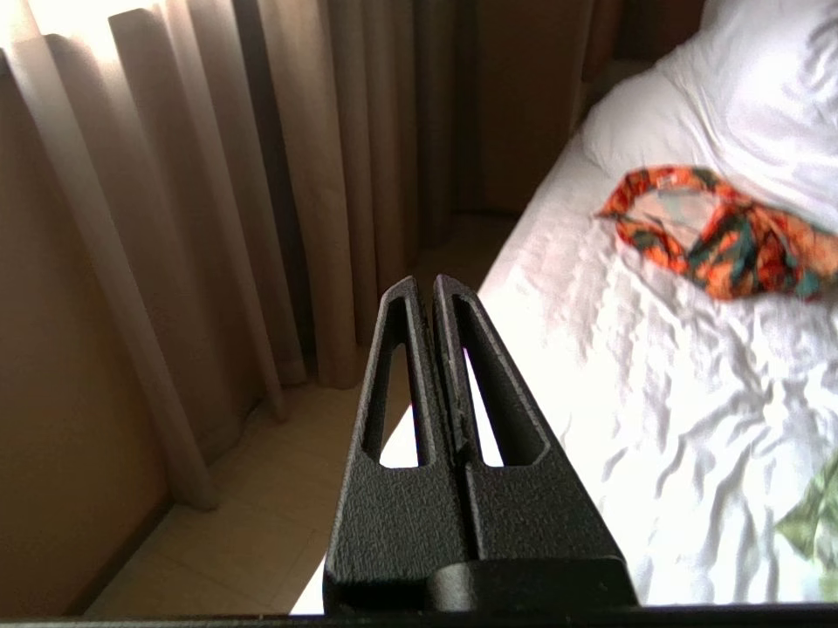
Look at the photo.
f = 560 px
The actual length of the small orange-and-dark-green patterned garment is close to 44.4 cm.
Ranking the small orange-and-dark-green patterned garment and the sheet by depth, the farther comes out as the small orange-and-dark-green patterned garment.
